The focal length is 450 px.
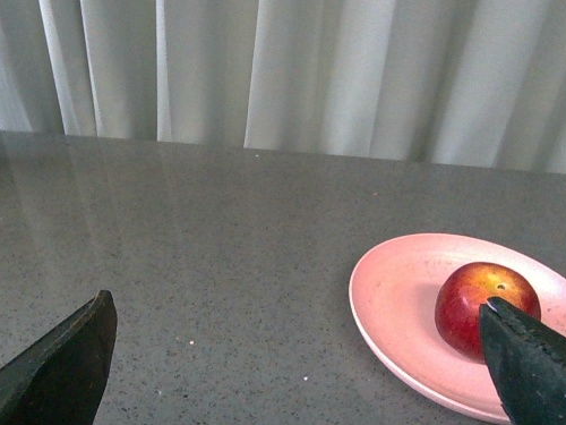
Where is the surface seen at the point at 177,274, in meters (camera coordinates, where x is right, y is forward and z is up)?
(-0.114, 0.478, -0.067)

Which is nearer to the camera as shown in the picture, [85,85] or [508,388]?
[508,388]

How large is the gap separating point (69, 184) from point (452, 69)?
1.938 feet

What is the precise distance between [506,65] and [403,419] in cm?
52.4

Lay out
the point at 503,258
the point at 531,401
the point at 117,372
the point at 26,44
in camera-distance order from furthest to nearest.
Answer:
1. the point at 26,44
2. the point at 503,258
3. the point at 117,372
4. the point at 531,401

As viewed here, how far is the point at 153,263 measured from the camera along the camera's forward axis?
49.2 cm

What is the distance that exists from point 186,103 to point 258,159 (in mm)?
146

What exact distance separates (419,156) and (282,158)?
0.751 feet

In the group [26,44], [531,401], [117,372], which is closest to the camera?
[531,401]

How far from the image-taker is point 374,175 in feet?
2.30

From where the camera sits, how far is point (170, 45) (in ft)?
2.15

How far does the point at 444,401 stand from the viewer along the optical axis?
33.8 cm

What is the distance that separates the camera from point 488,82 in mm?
669

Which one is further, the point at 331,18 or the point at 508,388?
the point at 331,18

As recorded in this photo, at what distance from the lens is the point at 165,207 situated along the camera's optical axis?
0.60 metres

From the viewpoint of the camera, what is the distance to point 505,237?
56.6 centimetres

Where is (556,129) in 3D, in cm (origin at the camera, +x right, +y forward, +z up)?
(42.5, 73.0, 12.9)

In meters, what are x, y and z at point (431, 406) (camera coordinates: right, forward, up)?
(0.116, 0.358, -0.151)

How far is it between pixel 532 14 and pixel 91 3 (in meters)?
0.60

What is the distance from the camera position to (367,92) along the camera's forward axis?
2.259ft

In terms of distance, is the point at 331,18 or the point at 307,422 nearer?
the point at 307,422

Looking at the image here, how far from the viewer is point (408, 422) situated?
1.132ft

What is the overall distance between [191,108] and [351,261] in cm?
37.8
